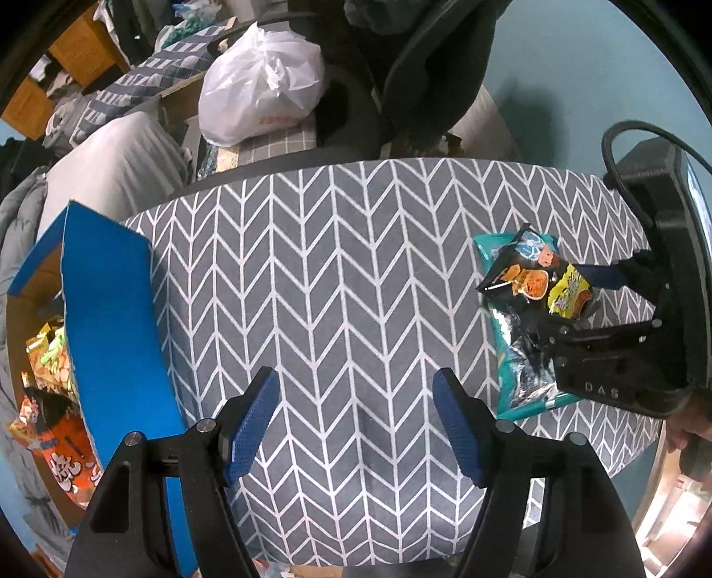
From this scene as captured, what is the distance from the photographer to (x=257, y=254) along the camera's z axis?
0.213 m

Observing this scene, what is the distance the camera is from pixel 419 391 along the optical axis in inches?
7.80

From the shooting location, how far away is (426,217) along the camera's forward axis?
214mm

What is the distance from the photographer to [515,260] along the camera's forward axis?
0.176m

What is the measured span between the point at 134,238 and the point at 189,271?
0.074 meters

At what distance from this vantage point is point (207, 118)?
1.196 ft

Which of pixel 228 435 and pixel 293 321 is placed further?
pixel 293 321

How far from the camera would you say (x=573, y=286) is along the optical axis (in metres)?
0.156

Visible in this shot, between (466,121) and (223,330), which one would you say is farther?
(466,121)

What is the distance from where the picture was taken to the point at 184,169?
916 mm

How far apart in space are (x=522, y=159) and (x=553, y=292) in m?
0.562

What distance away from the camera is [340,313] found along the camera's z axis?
20.6 cm

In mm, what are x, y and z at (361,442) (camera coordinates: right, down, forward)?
(5, 111, 194)

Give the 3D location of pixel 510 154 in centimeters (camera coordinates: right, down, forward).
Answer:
(40.7, -38.3, 55.8)

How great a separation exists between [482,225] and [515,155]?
53.3 cm

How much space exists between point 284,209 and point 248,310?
0.090m

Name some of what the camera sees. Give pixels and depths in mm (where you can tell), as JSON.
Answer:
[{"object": "white plastic bag", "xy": [263, 84], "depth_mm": 335}, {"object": "blue box", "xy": [107, 311]}]

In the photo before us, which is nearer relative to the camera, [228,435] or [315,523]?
[228,435]
